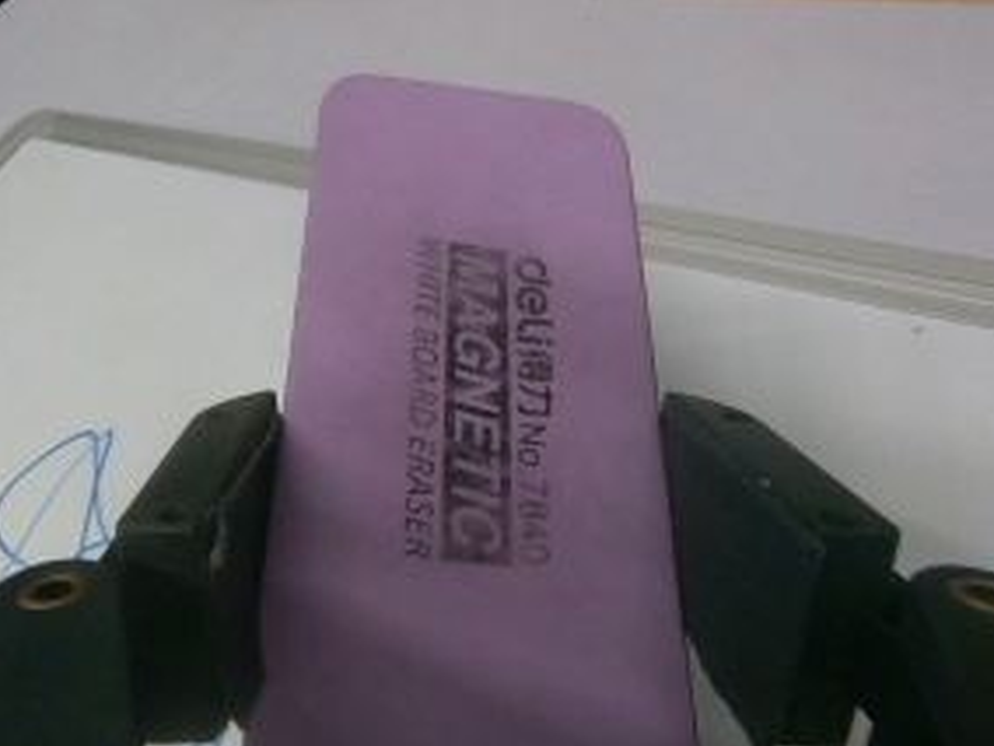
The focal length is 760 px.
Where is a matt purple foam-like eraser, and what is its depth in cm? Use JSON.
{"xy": [470, 705], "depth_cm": 7.7}
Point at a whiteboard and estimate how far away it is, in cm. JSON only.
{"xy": [75, 309], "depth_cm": 26.9}
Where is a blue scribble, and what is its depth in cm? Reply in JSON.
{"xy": [75, 457], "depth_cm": 23.0}
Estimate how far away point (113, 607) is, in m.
0.064
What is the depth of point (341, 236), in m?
0.099
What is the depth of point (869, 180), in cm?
20.1
